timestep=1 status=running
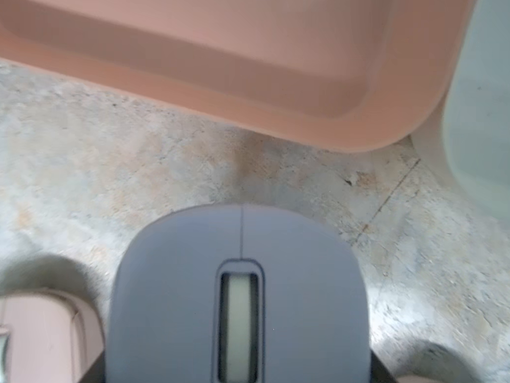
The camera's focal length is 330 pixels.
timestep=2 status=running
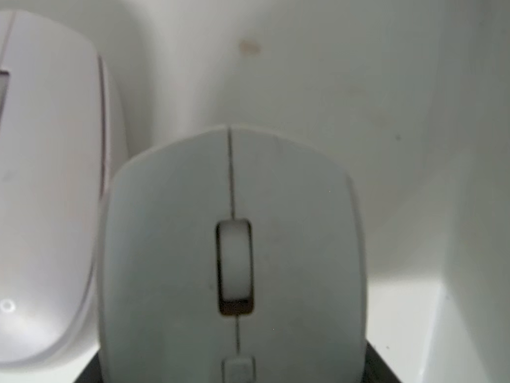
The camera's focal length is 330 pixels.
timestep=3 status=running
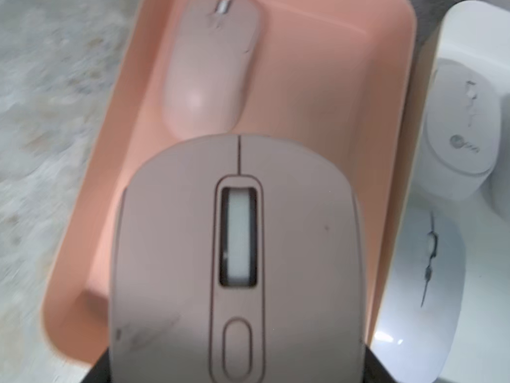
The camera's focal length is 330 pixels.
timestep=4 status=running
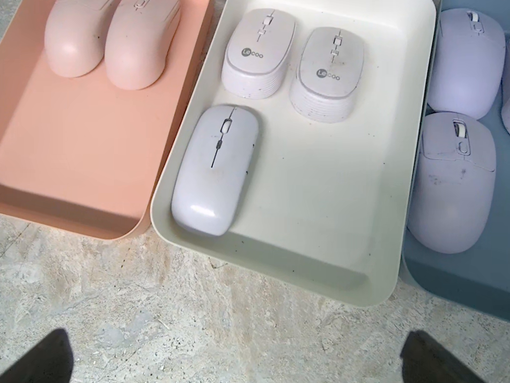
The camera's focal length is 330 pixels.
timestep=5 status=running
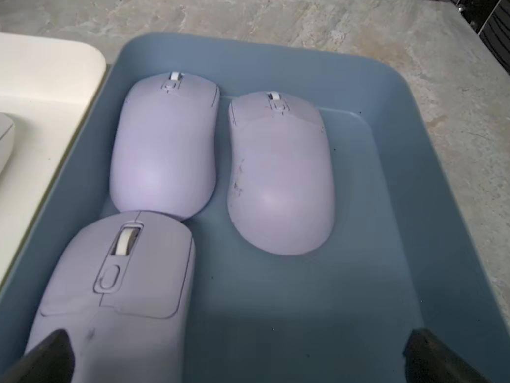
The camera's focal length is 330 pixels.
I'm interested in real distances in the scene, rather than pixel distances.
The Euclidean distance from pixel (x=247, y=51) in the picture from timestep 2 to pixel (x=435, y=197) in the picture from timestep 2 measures 71 millimeters.
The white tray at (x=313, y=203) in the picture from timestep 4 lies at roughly 300 millimeters from the camera.
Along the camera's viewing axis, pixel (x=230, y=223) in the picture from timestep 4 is 281 millimeters out.
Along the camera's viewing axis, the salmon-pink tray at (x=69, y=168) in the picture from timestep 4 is 305 millimeters out.
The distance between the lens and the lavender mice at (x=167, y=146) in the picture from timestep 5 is 173 millimeters.
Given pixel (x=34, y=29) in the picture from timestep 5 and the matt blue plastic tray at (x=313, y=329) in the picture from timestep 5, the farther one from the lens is pixel (x=34, y=29) in the picture from timestep 5.
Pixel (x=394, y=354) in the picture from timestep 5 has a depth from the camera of 169 millimeters.
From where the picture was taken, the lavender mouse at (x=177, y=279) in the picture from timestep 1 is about 72 millimeters away.
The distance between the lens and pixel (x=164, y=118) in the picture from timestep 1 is 137 millimeters.
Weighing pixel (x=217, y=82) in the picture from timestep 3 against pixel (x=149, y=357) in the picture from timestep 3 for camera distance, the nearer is pixel (x=149, y=357) in the picture from timestep 3.
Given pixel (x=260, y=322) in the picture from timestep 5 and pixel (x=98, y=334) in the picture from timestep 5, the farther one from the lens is pixel (x=260, y=322) in the picture from timestep 5.
